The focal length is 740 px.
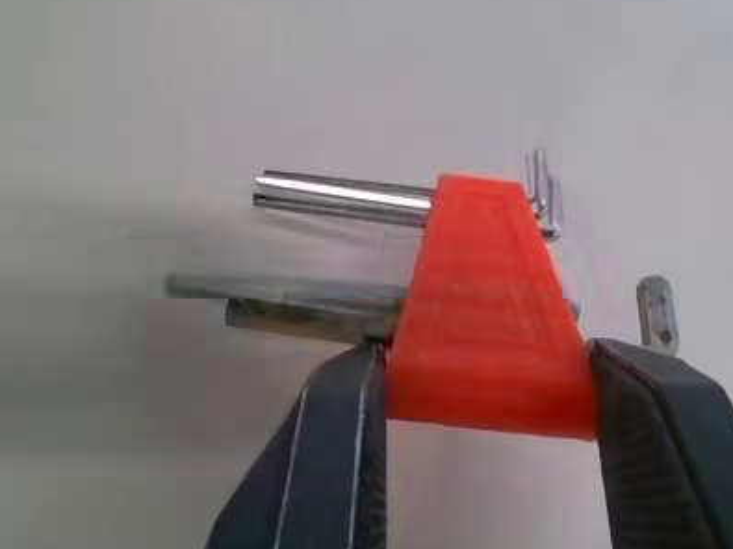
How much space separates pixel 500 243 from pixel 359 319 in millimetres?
26

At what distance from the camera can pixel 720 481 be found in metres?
0.062

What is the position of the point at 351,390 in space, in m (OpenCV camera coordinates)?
(-0.002, 0.012, 0.077)

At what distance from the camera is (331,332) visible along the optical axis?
0.354 ft

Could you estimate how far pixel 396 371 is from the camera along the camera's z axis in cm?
9.3

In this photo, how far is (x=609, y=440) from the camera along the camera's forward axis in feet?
0.273

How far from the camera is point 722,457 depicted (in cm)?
6.5

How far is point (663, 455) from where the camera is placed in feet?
0.222

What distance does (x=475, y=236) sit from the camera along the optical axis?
0.116 metres

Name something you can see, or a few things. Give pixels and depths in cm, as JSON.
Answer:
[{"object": "hex key holder", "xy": [488, 312], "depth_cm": 10.1}]

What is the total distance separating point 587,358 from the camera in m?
0.093

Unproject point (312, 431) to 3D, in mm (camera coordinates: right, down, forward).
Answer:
(-5, 15, 71)
